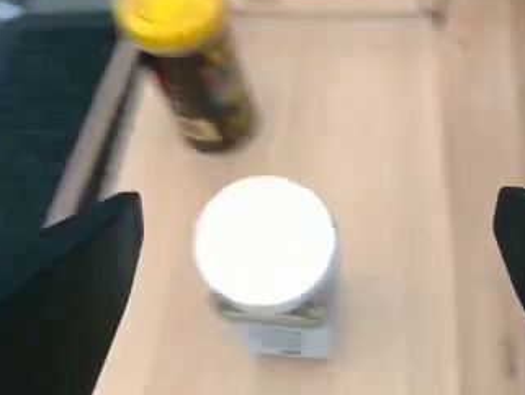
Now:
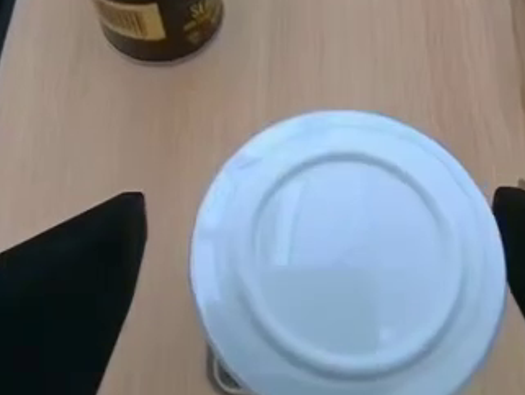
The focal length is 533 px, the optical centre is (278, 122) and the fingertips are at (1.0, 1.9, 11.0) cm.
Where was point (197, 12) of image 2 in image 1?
[236, 122]
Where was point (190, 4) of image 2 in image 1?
[231, 118]
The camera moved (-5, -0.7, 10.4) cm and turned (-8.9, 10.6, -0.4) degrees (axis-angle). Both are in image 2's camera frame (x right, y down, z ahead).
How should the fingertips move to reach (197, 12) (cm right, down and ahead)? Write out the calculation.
In image 1: (236, 122)
Lens distortion: small
Corrected for the turn = (236, 122) rotated by (8.9, -10.6, 0.4) degrees = (133, 36)
Parallax in x = 133 - 197 = -64 px
Pixels from centre = 133 - 278 = -145 px
Depth = (focal length * move right - pixels from centre * move ahead) / parallax = (533 * (-5) - (-145) * 10.4) / (-64) = (-2665 - (-1508)) / (-64) = -1157 / (-64) = 18.1 cm
Right of the camera = (x - centre x) * depth / focal length = (197 - 278) * 18.1 / 533 = -2.8 cm
Down from the camera = (y - centre y) * depth / focal length = (12 - 122) * 18.1 / 533 = -3.7 cm
Offset = (right, down, depth) - fingertips = (-2.8, -3.7, 18.1) - (1.0, 1.9, 11.0) = (-3.8, -5.6, 7.1) cm
Between the fingers? no
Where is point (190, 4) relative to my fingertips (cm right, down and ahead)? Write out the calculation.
In image 1: (231, 118)
Lens distortion: small
Corrected for the turn = (231, 118) rotated by (8.9, -10.6, 0.4) degrees = (128, 32)
Parallax in x = 128 - 190 = -62 px
Pixels from centre = 128 - 278 = -150 px
Depth = (focal length * move right - pixels from centre * move ahead) / parallax = (533 * (-5) - (-150) * 10.4) / (-62) = (-2665 - (-1560)) / (-62) = -1105 / (-62) = 17.8 cm
Right of the camera = (x - centre x) * depth / focal length = (190 - 278) * 17.8 / 533 = -2.9 cm
Down from the camera = (y - centre y) * depth / focal length = (4 - 122) * 17.8 / 533 = -3.9 cm
Offset = (right, down, depth) - fingertips = (-2.9, -3.9, 17.8) - (1.0, 1.9, 11.0) = (-3.9, -5.8, 6.8) cm
Between the fingers? no
